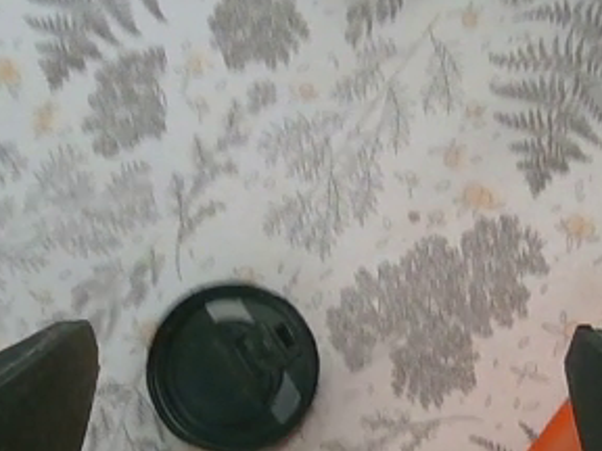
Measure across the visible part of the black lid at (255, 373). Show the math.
Physical size ≈ 9.2 cm
Endpoints: (150, 347), (314, 388)
Size in the image = √((314 - 150)² + (388 - 347)²) = 169 px
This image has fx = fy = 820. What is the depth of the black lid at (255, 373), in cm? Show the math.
Distance = focal length · physical size / size in the image = 820 · 9.2 / 169 = 44.6 cm
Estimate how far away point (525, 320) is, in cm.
45.8
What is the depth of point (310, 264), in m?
0.474
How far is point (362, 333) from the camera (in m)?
0.463
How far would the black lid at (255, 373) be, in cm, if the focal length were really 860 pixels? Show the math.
Distance = focal length · physical size / size in the image = 860 · 9.2 / 169 = 46.8 cm
